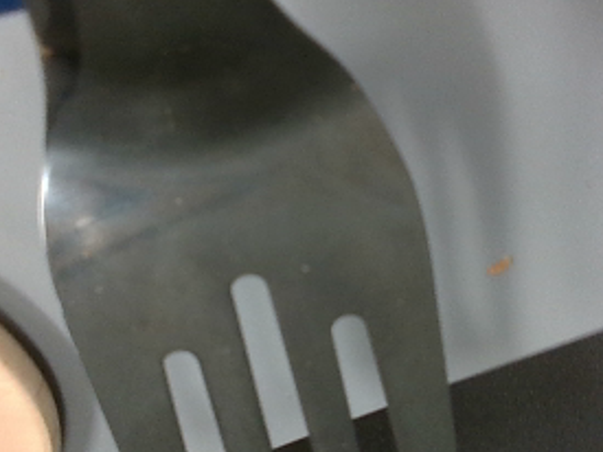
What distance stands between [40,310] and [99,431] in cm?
4.2

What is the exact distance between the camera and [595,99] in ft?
0.48

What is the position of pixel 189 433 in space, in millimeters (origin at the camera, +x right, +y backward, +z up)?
(-32, -190, -59)

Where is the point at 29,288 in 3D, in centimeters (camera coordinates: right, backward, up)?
(-6.7, -16.6, -1.5)

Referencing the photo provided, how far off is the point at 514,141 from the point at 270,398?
9.2cm

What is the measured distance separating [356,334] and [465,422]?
0.05 meters

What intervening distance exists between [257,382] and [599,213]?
3.77 inches

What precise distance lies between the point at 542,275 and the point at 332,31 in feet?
0.26

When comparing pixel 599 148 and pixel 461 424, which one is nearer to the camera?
pixel 599 148

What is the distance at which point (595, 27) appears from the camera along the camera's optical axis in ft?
0.45

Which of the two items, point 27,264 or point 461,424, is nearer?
point 27,264

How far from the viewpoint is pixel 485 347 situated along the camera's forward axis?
17.6 centimetres

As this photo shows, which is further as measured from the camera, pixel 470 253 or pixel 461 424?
pixel 461 424

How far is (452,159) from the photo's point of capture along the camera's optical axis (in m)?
0.15

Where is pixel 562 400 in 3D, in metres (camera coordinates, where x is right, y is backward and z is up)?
(0.072, -0.186, -0.048)

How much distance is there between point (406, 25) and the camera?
0.14 meters

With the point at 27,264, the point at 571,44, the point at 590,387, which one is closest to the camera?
the point at 571,44

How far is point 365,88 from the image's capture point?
14.4 cm

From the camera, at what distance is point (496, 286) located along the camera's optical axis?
0.17 meters

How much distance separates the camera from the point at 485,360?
0.18m

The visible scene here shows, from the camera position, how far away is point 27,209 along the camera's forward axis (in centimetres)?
15.6

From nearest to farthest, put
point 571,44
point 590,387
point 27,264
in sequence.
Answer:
point 571,44 < point 27,264 < point 590,387

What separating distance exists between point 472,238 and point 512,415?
0.06m
